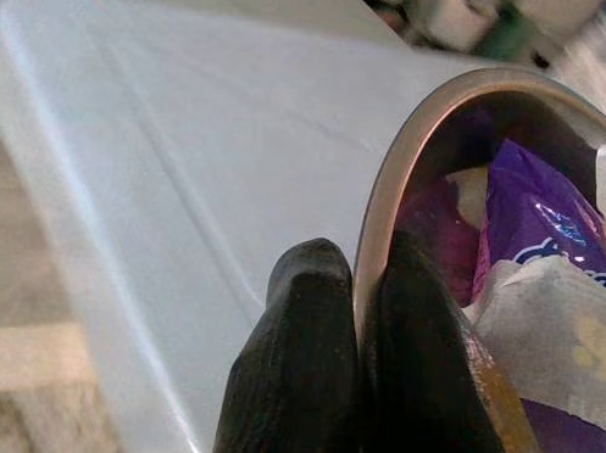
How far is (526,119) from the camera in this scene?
0.139m

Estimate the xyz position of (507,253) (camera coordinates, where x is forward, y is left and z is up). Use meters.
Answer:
(0.121, -0.051, -0.007)

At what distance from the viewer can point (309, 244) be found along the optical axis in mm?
84

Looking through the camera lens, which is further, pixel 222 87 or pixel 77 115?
pixel 222 87

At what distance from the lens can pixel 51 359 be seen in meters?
0.779

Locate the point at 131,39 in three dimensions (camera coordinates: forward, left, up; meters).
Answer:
(0.191, 0.068, 0.073)

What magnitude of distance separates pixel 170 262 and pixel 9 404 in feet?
2.440

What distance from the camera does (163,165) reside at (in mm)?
160

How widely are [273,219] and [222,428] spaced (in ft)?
0.361

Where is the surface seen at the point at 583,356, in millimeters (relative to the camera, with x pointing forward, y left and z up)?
(97, -57, -26)

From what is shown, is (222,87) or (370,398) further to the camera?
(222,87)

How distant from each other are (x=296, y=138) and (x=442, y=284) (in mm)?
140

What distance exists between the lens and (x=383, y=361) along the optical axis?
6.8 cm

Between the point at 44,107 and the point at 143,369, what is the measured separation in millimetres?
90

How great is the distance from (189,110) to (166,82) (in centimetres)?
1.5

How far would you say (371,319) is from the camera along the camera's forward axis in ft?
0.246

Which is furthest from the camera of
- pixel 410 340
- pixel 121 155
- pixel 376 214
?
pixel 121 155

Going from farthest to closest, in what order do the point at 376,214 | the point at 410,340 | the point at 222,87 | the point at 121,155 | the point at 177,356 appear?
1. the point at 222,87
2. the point at 121,155
3. the point at 177,356
4. the point at 376,214
5. the point at 410,340

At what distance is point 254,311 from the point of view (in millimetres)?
142

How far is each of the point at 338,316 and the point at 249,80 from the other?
0.548ft

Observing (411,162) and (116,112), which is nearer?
(411,162)

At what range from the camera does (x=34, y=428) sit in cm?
71.4

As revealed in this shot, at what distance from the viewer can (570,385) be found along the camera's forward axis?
0.095 m
